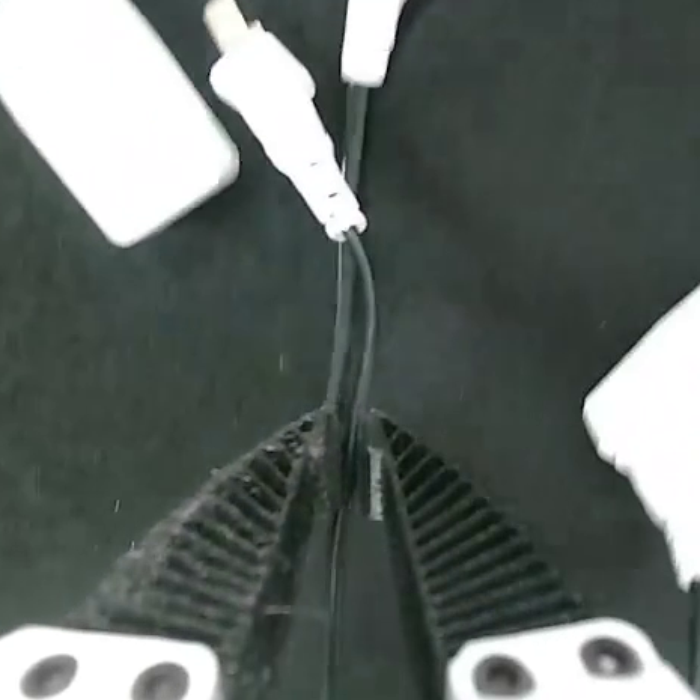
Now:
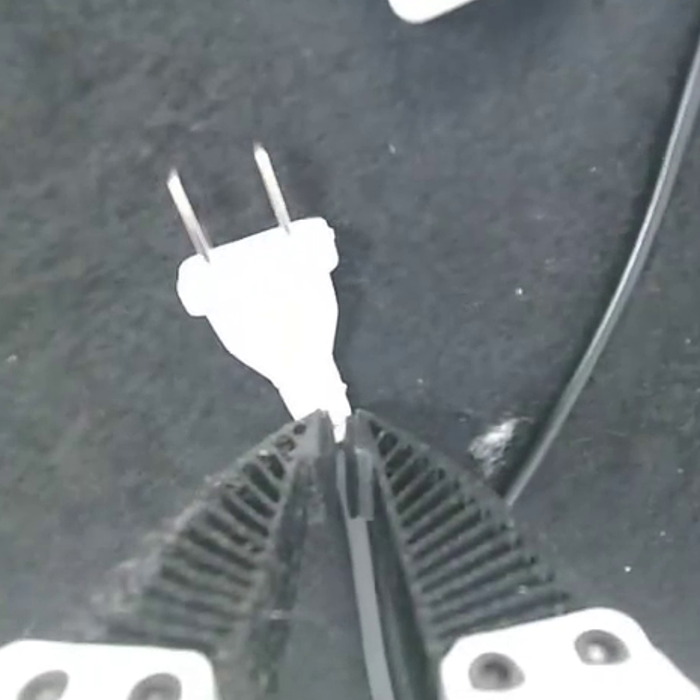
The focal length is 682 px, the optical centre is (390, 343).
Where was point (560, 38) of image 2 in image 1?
[248, 202]
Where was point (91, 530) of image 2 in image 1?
[53, 530]
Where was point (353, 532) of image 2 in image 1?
hidden
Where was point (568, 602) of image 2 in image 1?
on the gripper
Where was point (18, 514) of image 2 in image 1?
[10, 524]
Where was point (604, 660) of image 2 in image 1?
on the gripper
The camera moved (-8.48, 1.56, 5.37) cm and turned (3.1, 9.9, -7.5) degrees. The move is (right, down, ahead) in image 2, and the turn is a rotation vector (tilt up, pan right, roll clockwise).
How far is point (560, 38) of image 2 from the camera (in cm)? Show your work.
Match in image 1: (248, 202)
Lens distortion: small
Corrected for the turn = (248, 202) rotated by (-3.1, -9.9, 7.5) degrees = (140, 208)
Parallax in x = 140 - 560 = -420 px
Pixels from centre = 140 - 390 = -250 px
Depth = (focal length · move right - pixels from centre · move ahead) / parallax = (682 · (-8.48) - (-250) · 5.37) / (-420) = (-5783.36 - (-1342.5)) / (-420) = -4440.86 / (-420) = 10.6 cm
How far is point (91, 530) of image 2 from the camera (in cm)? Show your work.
Match in image 1: (53, 530)
Lens distortion: small
Corrected for the turn = (53, 530) rotated by (-3.1, -9.9, 7.5) degrees = (-144, 534)
Parallax in x = -144 - 91 = -235 px
Pixels from centre = -144 - 390 = -534 px
Depth = (focal length · move right - pixels from centre · move ahead) / parallax = (682 · (-8.48) - (-534) · 5.37) / (-235) = (-5783.36 - (-2867.58)) / (-235) = -2915.78 / (-235) = 12.4 cm
